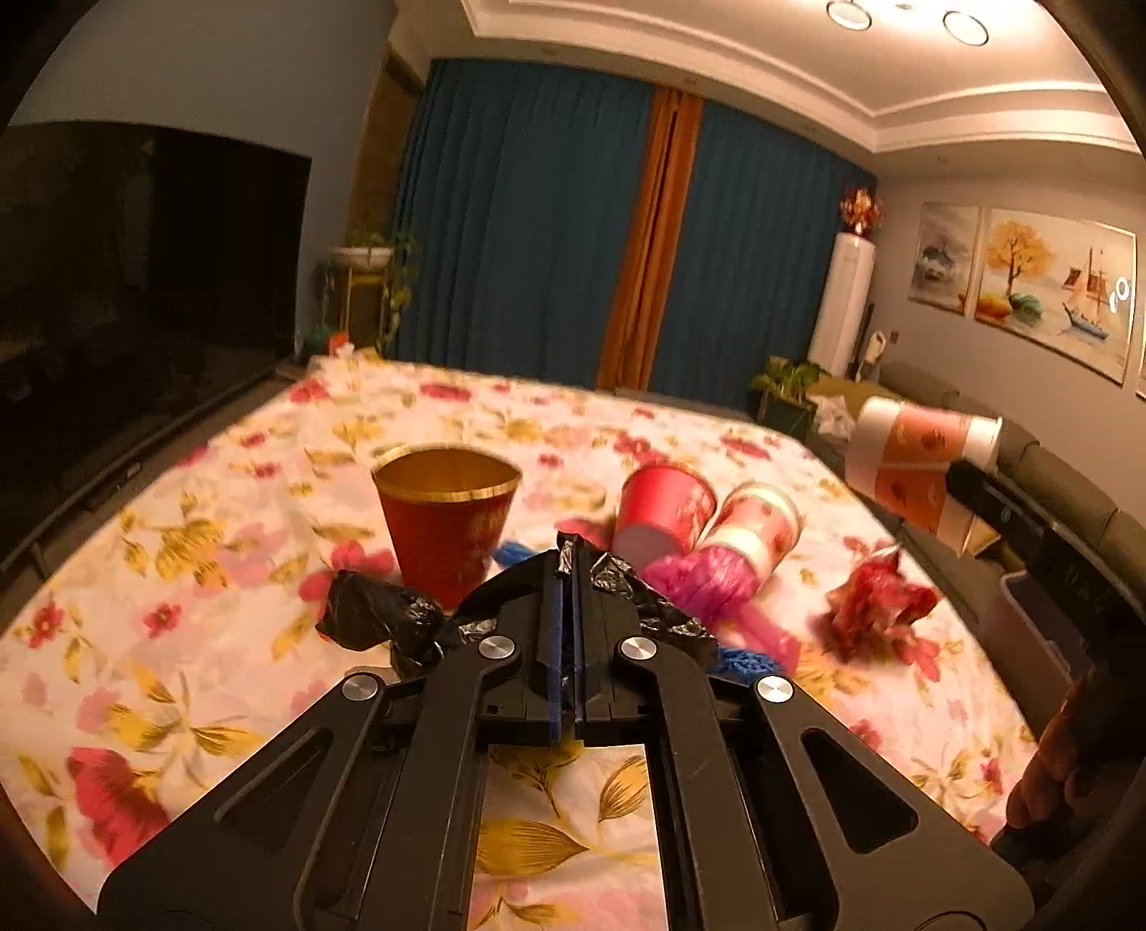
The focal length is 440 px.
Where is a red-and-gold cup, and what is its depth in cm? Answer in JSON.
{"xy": [447, 520], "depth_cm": 21.4}
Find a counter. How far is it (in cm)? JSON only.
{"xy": [214, 502], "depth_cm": 26.9}
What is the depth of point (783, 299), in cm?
292.1
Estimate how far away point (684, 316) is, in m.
2.997
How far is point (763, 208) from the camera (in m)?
2.642
